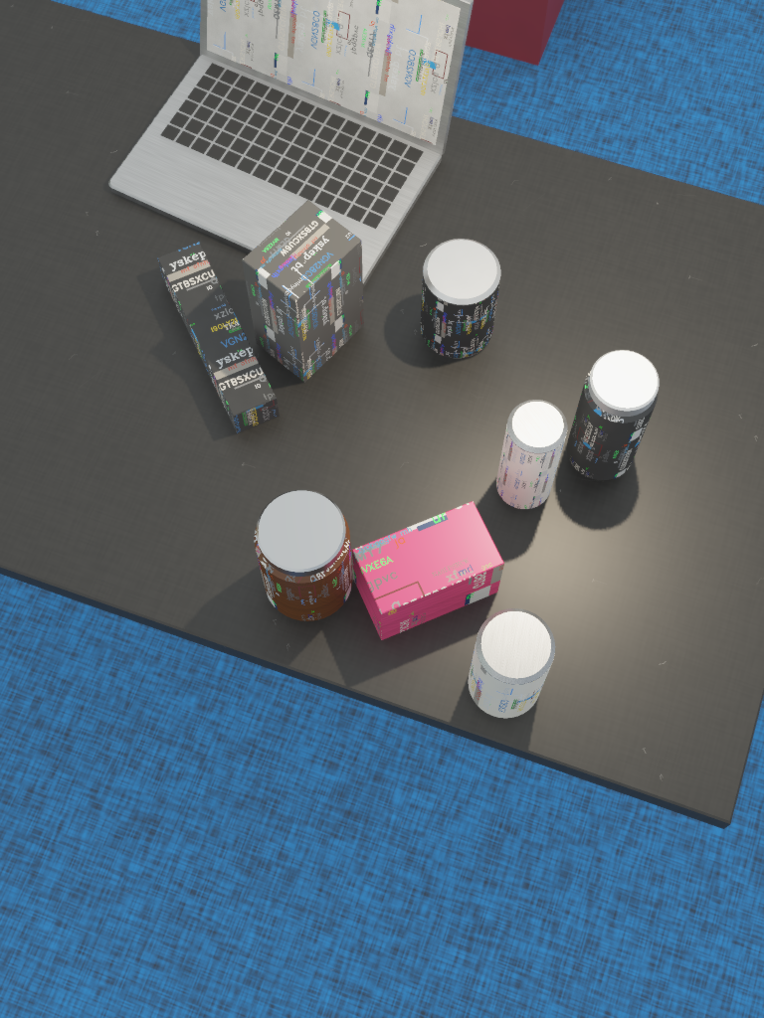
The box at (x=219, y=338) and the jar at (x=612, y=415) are 0.4 metres apart.
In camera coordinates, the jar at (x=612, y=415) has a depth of 1.2 metres.
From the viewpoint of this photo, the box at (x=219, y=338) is 1.3 metres away.
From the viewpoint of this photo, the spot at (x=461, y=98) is 2.5 metres away.
